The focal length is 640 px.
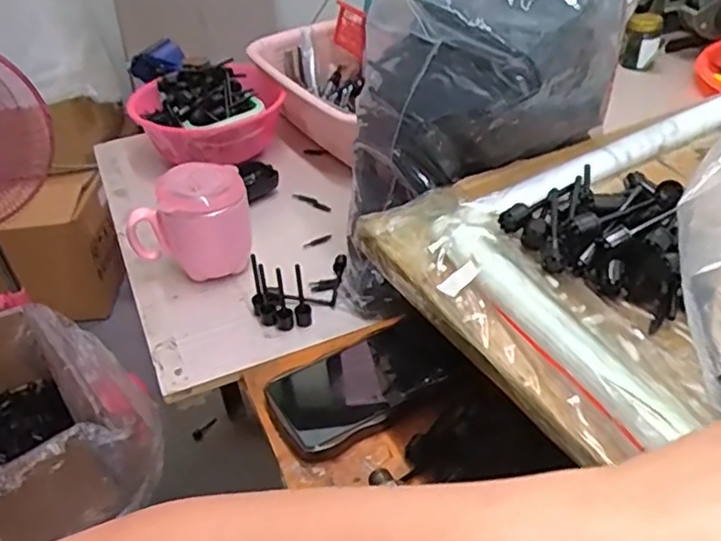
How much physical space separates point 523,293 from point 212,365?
28.5 centimetres

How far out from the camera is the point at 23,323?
3.296ft

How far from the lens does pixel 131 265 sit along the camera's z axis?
64.7cm

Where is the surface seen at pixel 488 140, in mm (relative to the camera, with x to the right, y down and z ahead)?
(94, -95, 478)

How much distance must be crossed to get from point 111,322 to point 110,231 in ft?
0.788

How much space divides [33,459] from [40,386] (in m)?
0.323

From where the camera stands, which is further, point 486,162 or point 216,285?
point 216,285

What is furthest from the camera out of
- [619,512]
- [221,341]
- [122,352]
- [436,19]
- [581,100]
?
[122,352]

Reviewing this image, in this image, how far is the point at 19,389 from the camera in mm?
1044

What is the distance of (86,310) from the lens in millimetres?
1672

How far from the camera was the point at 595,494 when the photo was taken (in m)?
0.193

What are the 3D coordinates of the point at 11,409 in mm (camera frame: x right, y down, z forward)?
(-550, 219, 989)

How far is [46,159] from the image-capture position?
1007 mm

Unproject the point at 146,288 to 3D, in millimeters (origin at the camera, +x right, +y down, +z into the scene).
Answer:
(-209, 17, 619)

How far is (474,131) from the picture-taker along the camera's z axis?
483 mm

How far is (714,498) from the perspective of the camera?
17.9 centimetres

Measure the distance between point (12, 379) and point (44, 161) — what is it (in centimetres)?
36.1

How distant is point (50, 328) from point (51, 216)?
0.536 meters

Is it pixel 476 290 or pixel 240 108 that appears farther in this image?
pixel 240 108

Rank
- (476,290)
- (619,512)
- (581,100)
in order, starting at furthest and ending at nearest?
(581,100)
(476,290)
(619,512)

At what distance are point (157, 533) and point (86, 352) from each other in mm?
926

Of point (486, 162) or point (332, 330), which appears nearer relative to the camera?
point (486, 162)

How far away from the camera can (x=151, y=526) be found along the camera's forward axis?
251 mm
